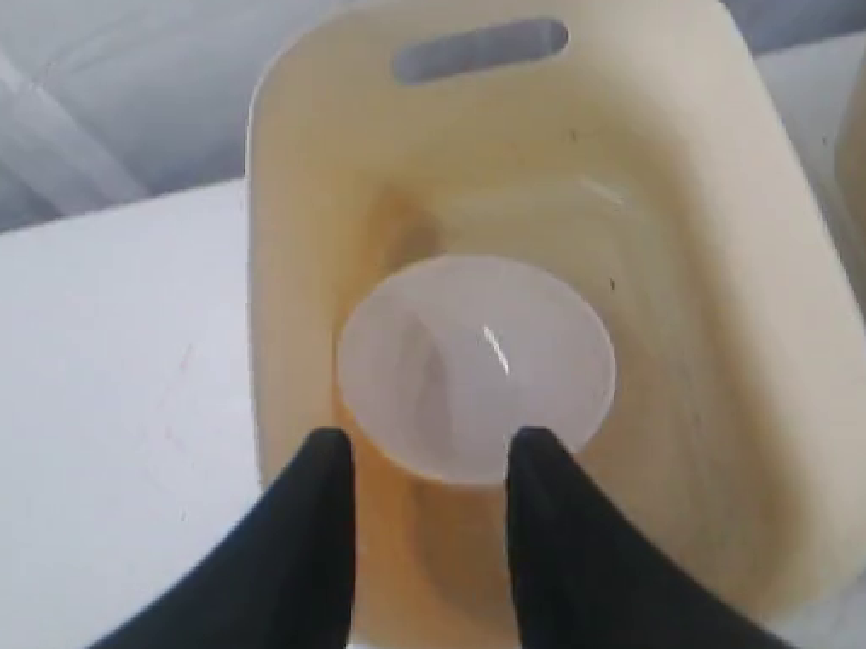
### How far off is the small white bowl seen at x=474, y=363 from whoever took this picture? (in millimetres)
400 millimeters

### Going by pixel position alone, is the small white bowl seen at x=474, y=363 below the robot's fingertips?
no

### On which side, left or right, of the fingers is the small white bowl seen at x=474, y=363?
right

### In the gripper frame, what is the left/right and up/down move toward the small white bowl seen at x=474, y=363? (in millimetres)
right: 25 millimeters, then down: 112 millimeters

